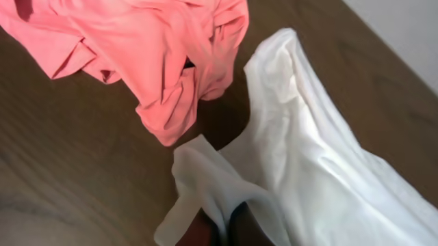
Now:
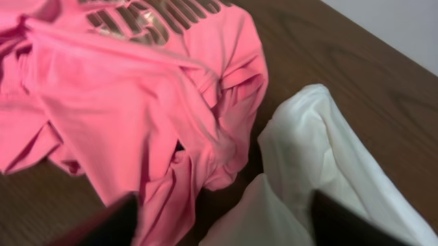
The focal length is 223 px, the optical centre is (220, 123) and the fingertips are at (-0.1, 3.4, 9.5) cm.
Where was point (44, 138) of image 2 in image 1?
[79, 53]
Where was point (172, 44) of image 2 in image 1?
out of view
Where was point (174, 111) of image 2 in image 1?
[183, 37]
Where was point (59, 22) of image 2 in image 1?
out of view
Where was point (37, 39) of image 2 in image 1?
out of view
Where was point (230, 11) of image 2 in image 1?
out of view
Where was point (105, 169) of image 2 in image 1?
[136, 77]
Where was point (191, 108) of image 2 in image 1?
[196, 36]
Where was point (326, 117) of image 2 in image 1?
[292, 53]
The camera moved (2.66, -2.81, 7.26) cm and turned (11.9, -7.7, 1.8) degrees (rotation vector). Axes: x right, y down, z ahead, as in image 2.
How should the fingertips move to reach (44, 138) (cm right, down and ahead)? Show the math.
In image 1: (79, 53)
Lens distortion: small
With the camera's turn undone = (79, 53) rotated by (-11.9, 7.7, -1.8) degrees = (121, 108)
Shift in x = 121 - 44 = 77 px
Pixels from centre = 121 - 220 = -99 px
Depth = (focal length * move right - pixels from centre * move ahead) / shift = (223 * 2.66 - (-99) * 7.26) / 77 = (593.18 - (-718.74)) / 77 = 1311.92 / 77 = 17.0 cm
Right of the camera ~ -13.7 cm
Down from the camera ~ 1.2 cm
From the fingertips = (right, down, depth) - fingertips = (-13.7, 1.2, 17.0) - (-0.1, 3.4, 9.5) = (-13.6, -2.2, 7.5) cm
Between the fingers? no
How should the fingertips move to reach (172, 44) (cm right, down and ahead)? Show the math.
In image 1: out of view, so can't triangulate
Depth ~ 20.9 cm
Right of the camera = (x - centre x) * depth / focal length = (172 - 220) * 20.9 / 223 = -4.5 cm
Down from the camera = (y - centre y) * depth / focal length = (44 - 123) * 20.9 / 223 = -7.4 cm
From the fingertips = (right, down, depth) - fingertips = (-4.5, -7.4, 20.9) - (-0.1, 3.4, 9.5) = (-4.4, -10.8, 11.4) cm
Between the fingers? no
